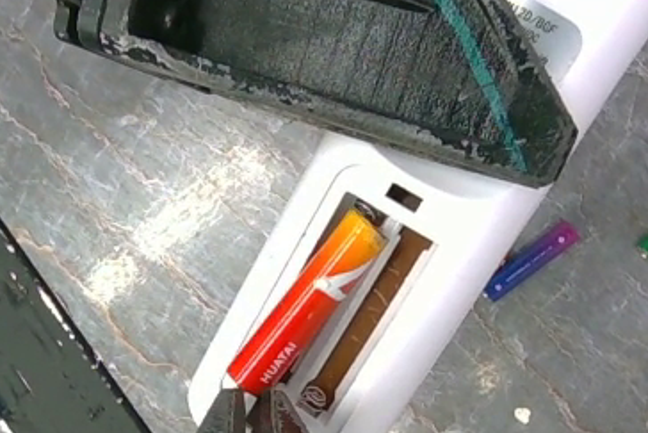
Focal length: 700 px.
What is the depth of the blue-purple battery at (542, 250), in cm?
27.3
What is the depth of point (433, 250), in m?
0.14
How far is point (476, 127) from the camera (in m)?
0.12
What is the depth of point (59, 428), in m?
0.36
